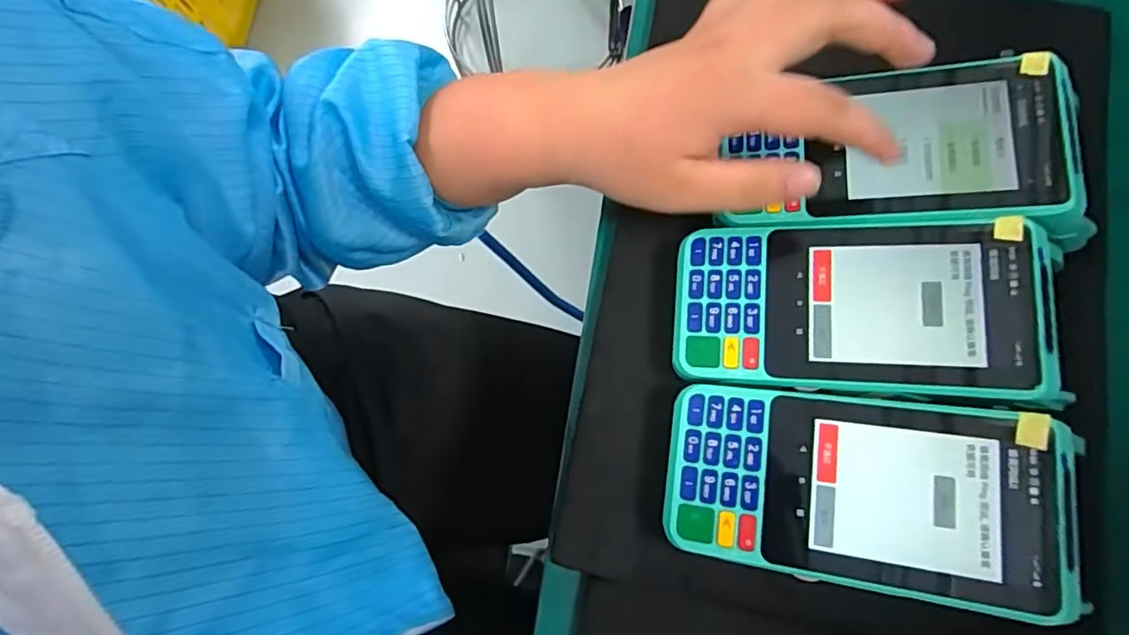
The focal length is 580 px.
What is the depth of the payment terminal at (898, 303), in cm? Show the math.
Edges: (675, 298), (1056, 316)
Physical size ~ 17.4 cm
Size in pixels = sqrt((1056 - 675)**2 + (316 - 298)**2) = 381 px
Depth = focal length * physical size / size in pixels = 580 * 17.4 / 381 = 26.5 cm
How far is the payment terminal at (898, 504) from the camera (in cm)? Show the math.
Edges: (665, 482), (1078, 523)
Physical size ~ 17.6 cm
Size in pixels = sqrt((1078 - 665)**2 + (523 - 482)**2) = 415 px
Depth = focal length * physical size / size in pixels = 580 * 17.6 / 415 = 24.6 cm
